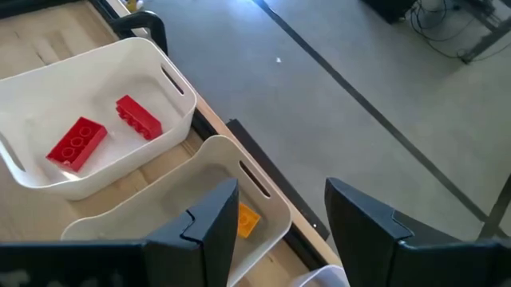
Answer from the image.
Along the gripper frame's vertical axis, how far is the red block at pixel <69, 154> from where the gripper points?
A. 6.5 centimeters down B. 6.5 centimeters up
A.

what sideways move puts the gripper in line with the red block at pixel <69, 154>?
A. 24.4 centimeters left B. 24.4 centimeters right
A.

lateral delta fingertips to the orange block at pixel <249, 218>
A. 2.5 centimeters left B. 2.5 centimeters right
A.

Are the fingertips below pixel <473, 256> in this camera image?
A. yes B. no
B.

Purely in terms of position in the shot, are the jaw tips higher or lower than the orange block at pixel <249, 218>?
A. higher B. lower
A.

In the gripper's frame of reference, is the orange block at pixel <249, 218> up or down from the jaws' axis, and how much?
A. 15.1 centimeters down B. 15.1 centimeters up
A.

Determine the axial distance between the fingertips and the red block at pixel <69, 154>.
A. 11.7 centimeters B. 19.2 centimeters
B.

